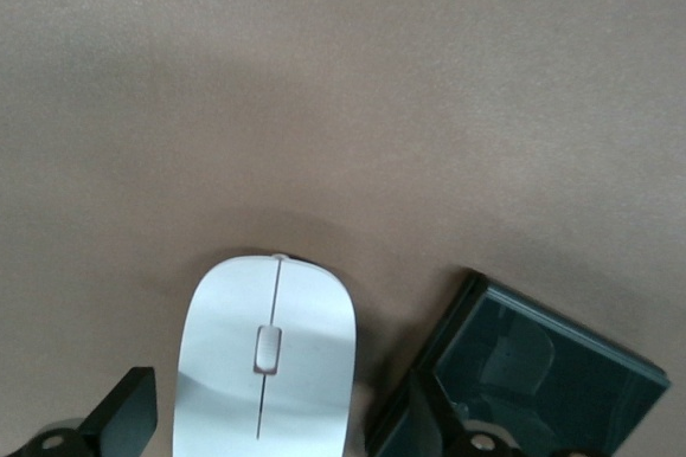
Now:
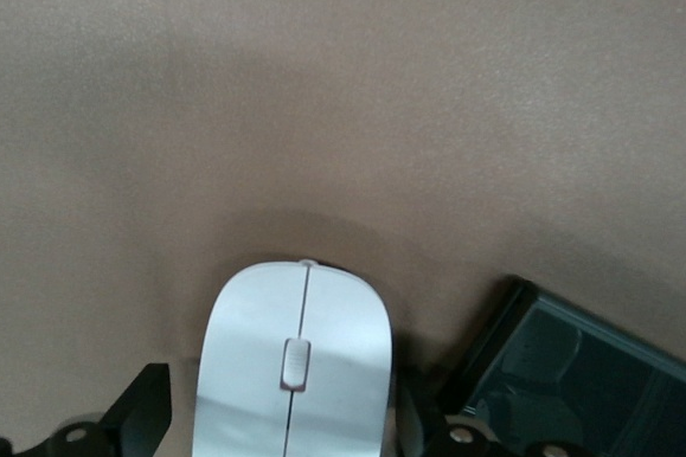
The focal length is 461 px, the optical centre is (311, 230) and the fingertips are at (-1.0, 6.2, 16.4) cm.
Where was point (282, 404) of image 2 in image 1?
[255, 386]
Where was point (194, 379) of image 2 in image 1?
[175, 364]
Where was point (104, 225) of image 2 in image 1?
[92, 222]
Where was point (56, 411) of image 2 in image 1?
[45, 398]
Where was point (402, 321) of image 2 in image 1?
[366, 310]
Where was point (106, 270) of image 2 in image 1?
[93, 264]
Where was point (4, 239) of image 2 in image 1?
out of view
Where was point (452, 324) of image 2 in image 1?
[412, 313]
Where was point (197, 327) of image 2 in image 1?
[177, 316]
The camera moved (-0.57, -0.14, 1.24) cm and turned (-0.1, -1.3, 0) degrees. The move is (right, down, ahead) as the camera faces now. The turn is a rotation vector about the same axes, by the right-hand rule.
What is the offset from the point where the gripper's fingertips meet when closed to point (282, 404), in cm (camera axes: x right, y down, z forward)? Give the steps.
Same point in image 1: (255, 386)
Lens distortion: small
Corrected for the turn = (255, 386) rotated by (0.1, 1.3, 0) degrees = (266, 385)
Shift in y = 385 - 404 = -19 px
Pixels from centre = 385 - 230 = 155 px
Depth = (focal length × move down - pixels from centre × move ahead) / shift = (461 × (-0.14) - 155 × 1.24) / (-19) = (-64.54 - 192.2) / (-19) = -256.74 / (-19) = 13.5 cm
Right of the camera = (x - centre x) × depth / focal length = (282 - 311) × 13.5 / 461 = -0.8 cm
Down from the camera = (y - centre y) × depth / focal length = (404 - 230) × 13.5 / 461 = 5.1 cm
Offset = (right, down, depth) - fingertips = (-0.8, 5.1, 13.5) - (-1.0, 6.2, 16.4) = (0.2, -1.1, -2.9) cm
Would the fingertips close on that exact spot? maybe
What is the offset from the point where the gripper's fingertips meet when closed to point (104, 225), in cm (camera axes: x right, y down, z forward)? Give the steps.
Same point in image 1: (92, 222)
Lens distortion: small
Corrected for the turn = (92, 222) rotated by (0.1, 1.3, 0) degrees = (105, 221)
Shift in y = 221 - 225 = -4 px, too small to triangulate
Depth ≈ 14.4 cm
Right of the camera = (x - centre x) × depth / focal length = (104 - 311) × 14.4 / 461 = -6.5 cm
Down from the camera = (y - centre y) × depth / focal length = (225 - 230) × 14.4 / 461 = -0.2 cm
Offset = (right, down, depth) - fingertips = (-6.5, -0.2, 14.4) - (-1.0, 6.2, 16.4) = (-5.5, -6.4, -2.0) cm
Would the fingertips close on that exact spot? no
